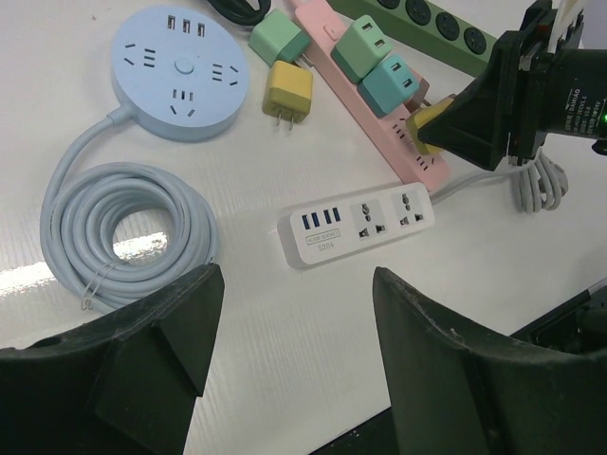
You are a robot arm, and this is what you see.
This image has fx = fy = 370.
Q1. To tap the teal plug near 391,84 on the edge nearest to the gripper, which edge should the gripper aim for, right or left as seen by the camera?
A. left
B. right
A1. A

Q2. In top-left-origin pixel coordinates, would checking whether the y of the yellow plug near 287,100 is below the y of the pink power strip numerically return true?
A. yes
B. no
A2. B

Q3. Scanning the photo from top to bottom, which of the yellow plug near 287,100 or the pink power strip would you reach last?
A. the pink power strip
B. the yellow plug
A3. B

